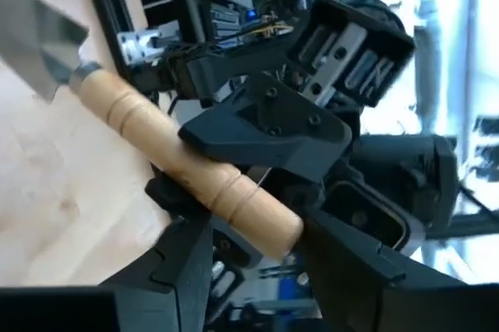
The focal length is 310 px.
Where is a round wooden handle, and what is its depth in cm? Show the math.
Pixel: (227, 192)
Edge pixels: (83, 81), (293, 244)
Apparent size = sqrt((293 - 83)**2 + (244 - 81)**2) = 266 px
True size ~ 9.2 cm
Distance from the camera = focal length * true size / apparent size = 310 * 9.2 / 266 = 10.7 cm
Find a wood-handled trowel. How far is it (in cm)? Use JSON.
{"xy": [38, 38], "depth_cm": 11.7}
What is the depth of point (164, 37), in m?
0.640
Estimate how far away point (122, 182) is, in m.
0.490
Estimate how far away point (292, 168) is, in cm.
13.2
